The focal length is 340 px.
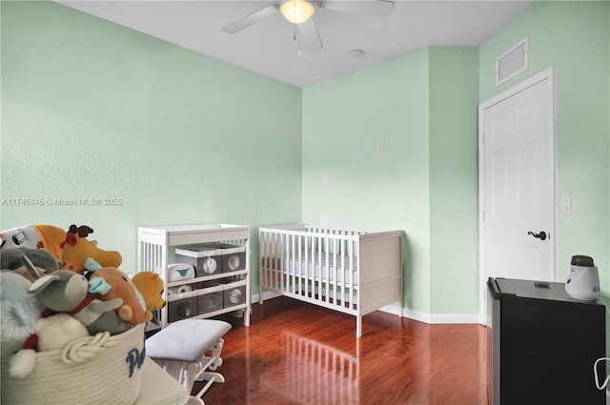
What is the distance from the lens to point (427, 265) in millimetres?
3053

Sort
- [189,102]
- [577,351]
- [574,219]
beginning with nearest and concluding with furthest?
[577,351] → [574,219] → [189,102]

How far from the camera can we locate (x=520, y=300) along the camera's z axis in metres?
1.53

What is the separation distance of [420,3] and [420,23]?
0.92 feet

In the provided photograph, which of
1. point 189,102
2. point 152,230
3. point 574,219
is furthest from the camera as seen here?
point 189,102

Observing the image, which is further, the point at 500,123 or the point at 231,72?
the point at 231,72

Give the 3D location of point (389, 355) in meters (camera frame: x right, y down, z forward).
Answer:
(0.58, 1.06, 2.38)

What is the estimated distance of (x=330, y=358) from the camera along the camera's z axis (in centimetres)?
235

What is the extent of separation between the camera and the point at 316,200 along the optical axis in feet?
13.0

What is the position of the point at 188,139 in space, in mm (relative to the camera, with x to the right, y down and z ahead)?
(-1044, -562, 3064)

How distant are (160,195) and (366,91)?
2.21 m

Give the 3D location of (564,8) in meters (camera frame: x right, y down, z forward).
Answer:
(1.58, -1.19, 2.09)

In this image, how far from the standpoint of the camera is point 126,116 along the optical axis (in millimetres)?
2684

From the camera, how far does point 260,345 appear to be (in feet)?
8.43

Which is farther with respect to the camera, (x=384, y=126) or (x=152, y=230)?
(x=384, y=126)

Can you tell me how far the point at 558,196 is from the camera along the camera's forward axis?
2.14m

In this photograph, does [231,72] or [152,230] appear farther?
[231,72]

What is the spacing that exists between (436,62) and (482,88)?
458 millimetres

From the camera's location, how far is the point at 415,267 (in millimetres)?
3141

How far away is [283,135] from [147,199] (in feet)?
5.52

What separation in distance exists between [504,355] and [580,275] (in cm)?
48

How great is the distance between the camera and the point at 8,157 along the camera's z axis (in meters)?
2.16

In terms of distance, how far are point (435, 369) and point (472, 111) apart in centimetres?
214
